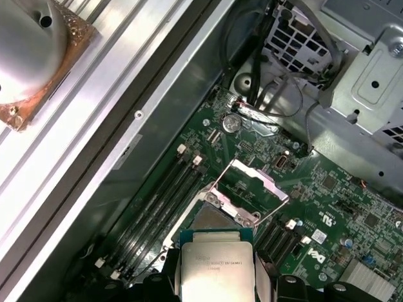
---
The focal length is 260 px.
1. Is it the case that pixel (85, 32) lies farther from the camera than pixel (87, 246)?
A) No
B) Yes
B
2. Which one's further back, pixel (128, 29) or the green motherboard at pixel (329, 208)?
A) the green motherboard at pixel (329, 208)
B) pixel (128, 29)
B
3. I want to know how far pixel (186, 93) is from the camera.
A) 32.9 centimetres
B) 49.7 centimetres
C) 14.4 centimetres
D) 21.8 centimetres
D
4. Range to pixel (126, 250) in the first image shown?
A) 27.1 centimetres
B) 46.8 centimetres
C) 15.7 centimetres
A
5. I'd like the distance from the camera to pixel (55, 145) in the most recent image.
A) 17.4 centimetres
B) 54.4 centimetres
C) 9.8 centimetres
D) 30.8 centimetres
D
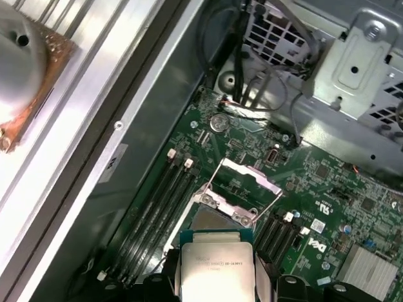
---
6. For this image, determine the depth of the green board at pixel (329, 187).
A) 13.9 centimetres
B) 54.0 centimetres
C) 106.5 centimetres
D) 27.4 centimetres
D
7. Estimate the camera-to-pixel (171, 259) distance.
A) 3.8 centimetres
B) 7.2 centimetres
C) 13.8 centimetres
C
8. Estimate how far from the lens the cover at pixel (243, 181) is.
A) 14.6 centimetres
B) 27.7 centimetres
B
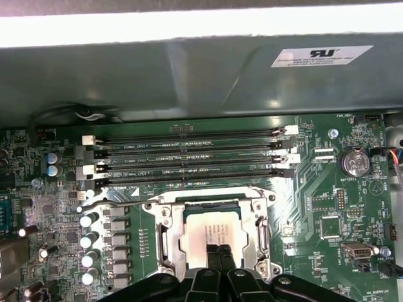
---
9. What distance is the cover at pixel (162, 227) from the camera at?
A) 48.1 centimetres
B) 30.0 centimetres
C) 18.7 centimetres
C
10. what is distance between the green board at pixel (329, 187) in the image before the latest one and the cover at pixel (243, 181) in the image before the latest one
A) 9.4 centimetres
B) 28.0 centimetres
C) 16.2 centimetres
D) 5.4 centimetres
A
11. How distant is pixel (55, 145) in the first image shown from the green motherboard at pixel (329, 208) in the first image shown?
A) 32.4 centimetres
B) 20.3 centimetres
A
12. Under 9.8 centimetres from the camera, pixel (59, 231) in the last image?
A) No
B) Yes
A
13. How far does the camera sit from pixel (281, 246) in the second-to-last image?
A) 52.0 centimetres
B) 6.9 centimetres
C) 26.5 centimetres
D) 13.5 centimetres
C
